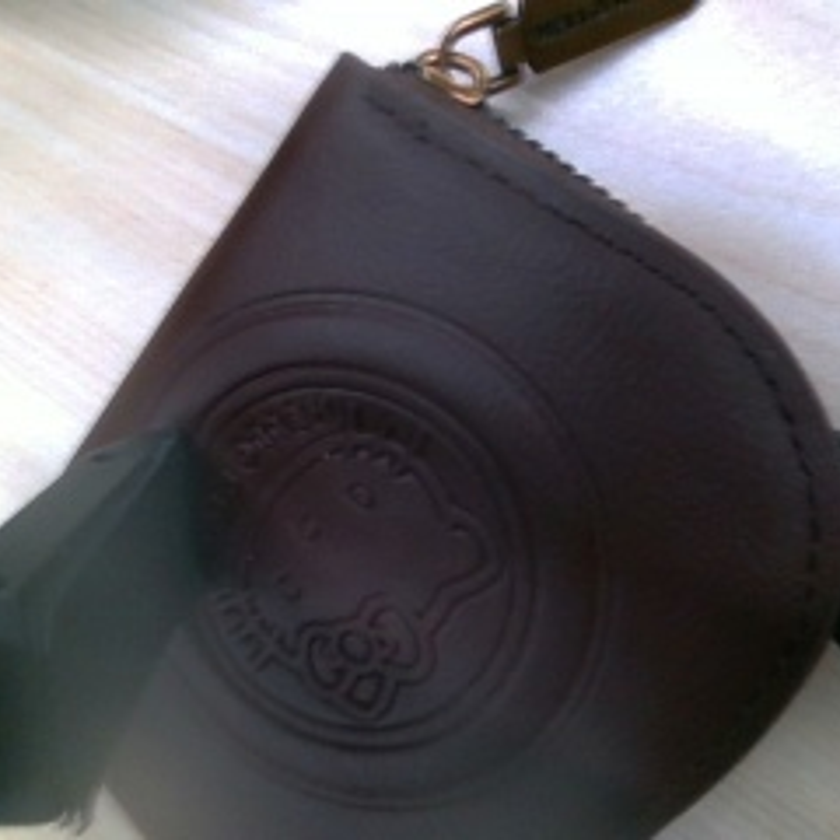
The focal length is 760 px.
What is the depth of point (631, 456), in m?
0.079
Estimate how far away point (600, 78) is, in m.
0.097
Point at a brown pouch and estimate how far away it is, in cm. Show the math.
Pixel: (502, 638)
Endpoints: (140, 357), (737, 755)
Size in pixels = √((737 − 140)² + (755 − 357)²) = 718 px
True size ≈ 8.4 cm
Depth = focal length × true size ÷ size in pixels = 760 × 8.4 ÷ 718 = 8.9 cm
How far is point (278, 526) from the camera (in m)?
0.093
